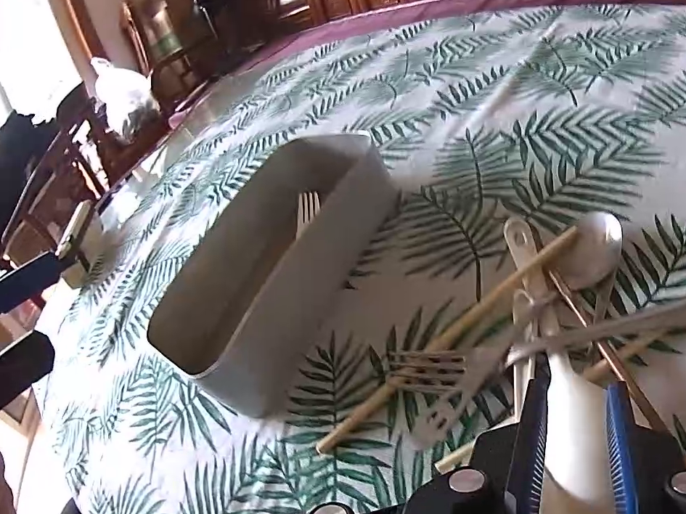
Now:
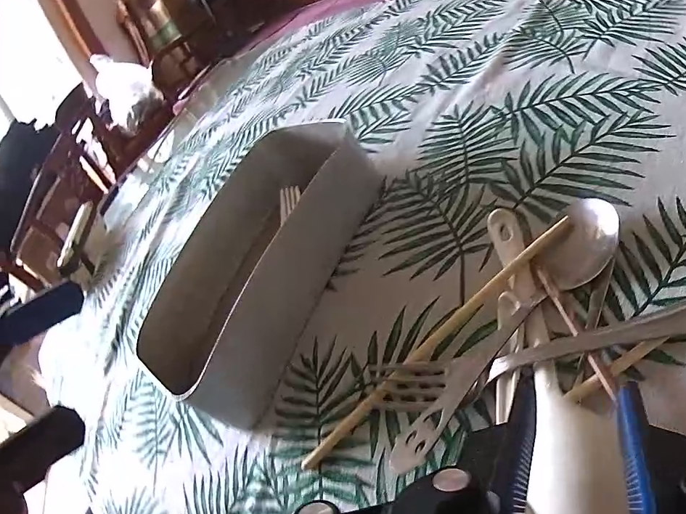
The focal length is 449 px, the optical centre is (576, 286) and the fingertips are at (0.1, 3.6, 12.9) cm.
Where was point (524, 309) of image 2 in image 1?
[537, 306]
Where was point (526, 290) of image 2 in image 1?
[539, 289]
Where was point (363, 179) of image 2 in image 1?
[381, 191]
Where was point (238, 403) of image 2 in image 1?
[253, 388]
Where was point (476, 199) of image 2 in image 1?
[489, 211]
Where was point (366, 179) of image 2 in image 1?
[384, 191]
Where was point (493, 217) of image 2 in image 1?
[508, 225]
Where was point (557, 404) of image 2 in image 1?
[572, 383]
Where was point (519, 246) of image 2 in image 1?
[532, 251]
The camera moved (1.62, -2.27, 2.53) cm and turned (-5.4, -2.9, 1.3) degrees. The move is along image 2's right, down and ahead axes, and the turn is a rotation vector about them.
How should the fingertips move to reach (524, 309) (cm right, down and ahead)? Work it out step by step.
In image 1: (537, 306)
Lens distortion: small
Without the rotation = (537, 306) rotated by (5.4, 2.9, -1.3) degrees = (560, 264)
Disparity in y = 264 - 309 = -45 px
Pixels from centre = 264 - 286 = -22 px
Depth = (focal length * move down - pixels from centre * move ahead) / disparity = (449 * (-2.27) - (-22) * 2.53) / (-45) = (-1019.23 - (-55.66)) / (-45) = -963.57 / (-45) = 21.4 cm
Right of the camera = (x - centre x) * depth / focal length = (524 - 576) * 21.4 / 449 = -2.5 cm
Down from the camera = (y - centre y) * depth / focal length = (309 - 286) * 21.4 / 449 = 1.1 cm
Offset = (right, down, depth) - fingertips = (-2.5, 1.1, 21.4) - (0.1, 3.6, 12.9) = (-2.6, -2.5, 8.5) cm
If I closed now, would that point be between the fingertips? no
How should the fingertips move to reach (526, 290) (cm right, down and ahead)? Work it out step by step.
In image 1: (539, 289)
Lens distortion: small
Without the rotation = (539, 289) rotated by (5.4, 2.9, -1.3) degrees = (561, 247)
Disparity in y = 247 - 290 = -43 px
Pixels from centre = 247 - 286 = -39 px
Depth = (focal length * move down - pixels from centre * move ahead) / disparity = (449 * (-2.27) - (-39) * 2.53) / (-43) = (-1019.23 - (-98.67)) / (-43) = -920.56 / (-43) = 21.4 cm
Right of the camera = (x - centre x) * depth / focal length = (526 - 576) * 21.4 / 449 = -2.4 cm
Down from the camera = (y - centre y) * depth / focal length = (290 - 286) * 21.4 / 449 = 0.2 cm
Offset = (right, down, depth) - fingertips = (-2.4, 0.2, 21.4) - (0.1, 3.6, 12.9) = (-2.5, -3.4, 8.5) cm
If I closed now, would that point be between the fingertips? no
